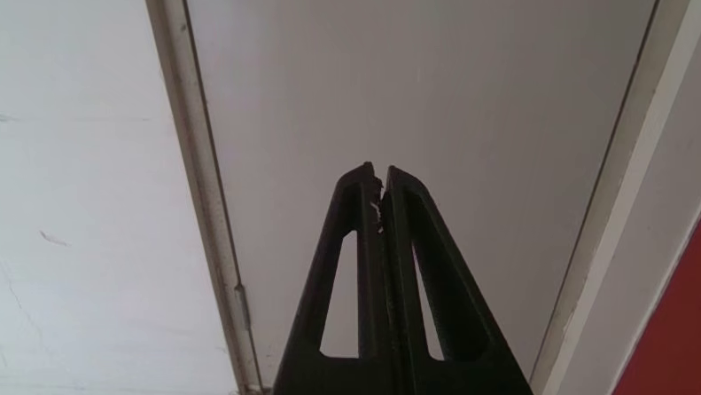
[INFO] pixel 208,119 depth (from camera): 710 mm
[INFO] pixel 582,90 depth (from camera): 675 mm
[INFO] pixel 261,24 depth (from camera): 634 mm
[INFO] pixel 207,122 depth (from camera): 714 mm
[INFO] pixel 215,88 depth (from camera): 684 mm
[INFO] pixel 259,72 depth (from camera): 669 mm
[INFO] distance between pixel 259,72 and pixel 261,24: 58 mm
